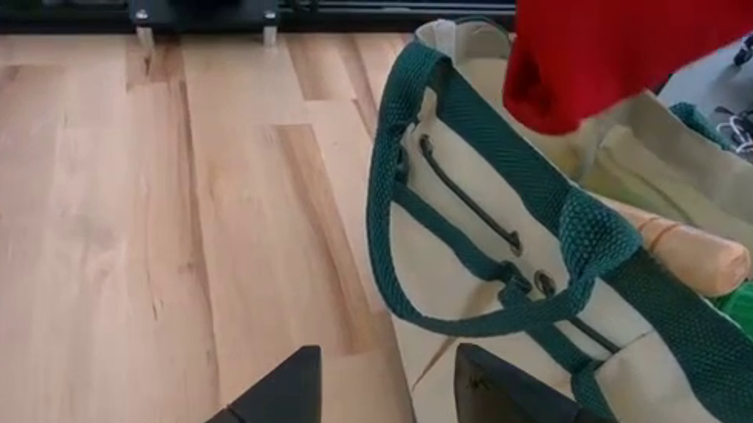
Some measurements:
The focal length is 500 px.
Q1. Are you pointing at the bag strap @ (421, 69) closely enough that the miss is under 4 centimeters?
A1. No.

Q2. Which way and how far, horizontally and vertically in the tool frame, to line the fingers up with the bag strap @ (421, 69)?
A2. Right by 1.9 centimeters, then up by 6.4 centimeters.

